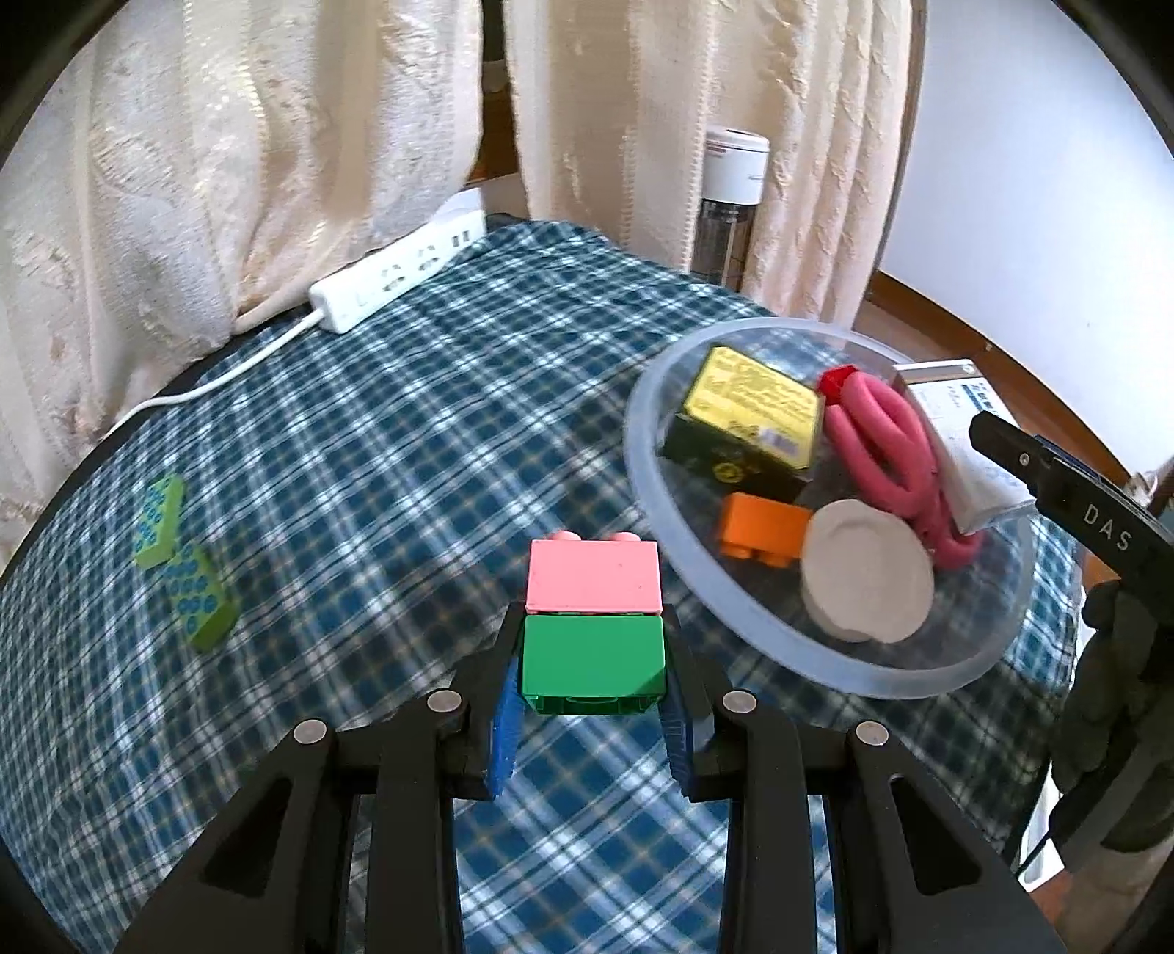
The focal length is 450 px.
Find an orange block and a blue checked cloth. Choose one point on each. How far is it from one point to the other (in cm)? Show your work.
Orange block: pixel (756, 528), depth: about 16.1 cm
Blue checked cloth: pixel (373, 485), depth: about 21.4 cm
Difference in the image plane: about 17.4 cm
Depth difference = 21.4 - 16.1 = 5.3 cm
Straight-line distance = sqrt(difference in the image plane^2 + depth difference^2) = sqrt(17.4^2 + 5.3^2) = 18.2 cm
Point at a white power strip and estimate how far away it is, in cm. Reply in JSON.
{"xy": [348, 296], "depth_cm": 29.9}
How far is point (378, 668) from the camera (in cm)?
15.8
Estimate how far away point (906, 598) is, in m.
0.147
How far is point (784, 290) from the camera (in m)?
1.005
